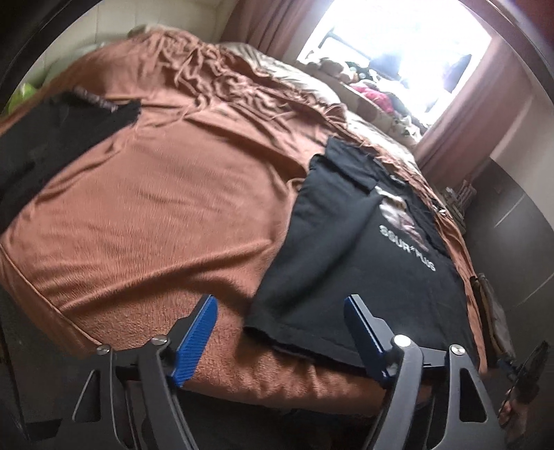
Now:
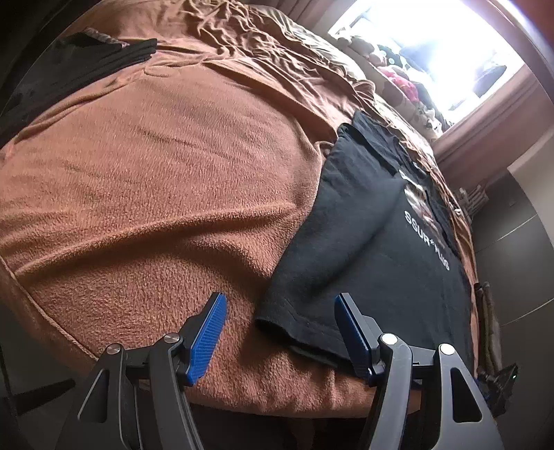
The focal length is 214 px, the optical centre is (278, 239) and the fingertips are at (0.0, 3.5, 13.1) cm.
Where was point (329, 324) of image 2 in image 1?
[304, 328]
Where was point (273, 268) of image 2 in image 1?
[254, 291]
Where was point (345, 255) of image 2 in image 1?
[315, 274]
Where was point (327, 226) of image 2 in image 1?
[297, 254]
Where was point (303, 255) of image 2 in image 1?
[278, 279]
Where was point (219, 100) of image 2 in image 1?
[202, 156]
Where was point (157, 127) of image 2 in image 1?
[155, 190]
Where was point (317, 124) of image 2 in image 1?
[288, 163]
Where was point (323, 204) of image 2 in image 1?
[294, 236]
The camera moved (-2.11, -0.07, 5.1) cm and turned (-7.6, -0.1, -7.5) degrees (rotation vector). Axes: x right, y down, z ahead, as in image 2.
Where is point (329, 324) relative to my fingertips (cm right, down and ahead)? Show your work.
Same point in image 1: (304, 328)
Lens distortion: too large to triangulate
Depth by eye ≈ 13.8 cm
Right of the camera ≈ 3.6 cm
Down from the camera ≈ 5.9 cm
Offset = (right, down, depth) − fingertips = (3.6, 5.9, 13.8) − (0.0, 3.5, 13.1) = (3.6, 2.4, 0.7) cm
Between the fingers? no
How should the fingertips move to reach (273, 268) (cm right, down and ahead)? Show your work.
Same point in image 1: (254, 291)
Lens distortion: small
Corrected for the turn = (254, 291) rotated by (7.6, 0.1, 7.5) degrees = (250, 258)
Shift in x = 250 − 273 = -23 px
Pixels from centre = 250 − 278 = -28 px
Depth = (focal length × move right − pixels from centre × move ahead) ÷ shift = (214 × (-2.11) − (-28) × 5.1) ÷ (-23) = (-451.54 − (-142.8)) ÷ (-23) = -308.74 ÷ (-23) = 13.4 cm
Right of the camera = (x − centre x) × depth ÷ focal length = (273 − 278) × 13.4 ÷ 214 = -0.3 cm
Down from the camera = (y − centre y) × depth ÷ focal length = (268 − 239) × 13.4 ÷ 214 = 1.8 cm
Offset = (right, down, depth) − fingertips = (-0.3, 1.8, 13.4) − (0.0, 3.5, 13.1) = (-0.3, -1.7, 0.3) cm
Between the fingers? maybe
